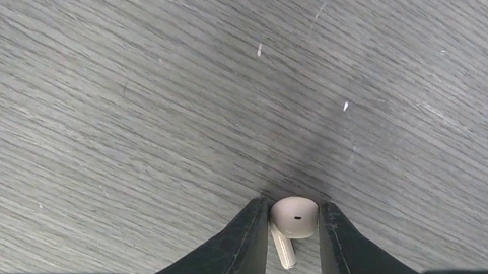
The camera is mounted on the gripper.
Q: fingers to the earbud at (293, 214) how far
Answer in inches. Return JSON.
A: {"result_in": 0.2}
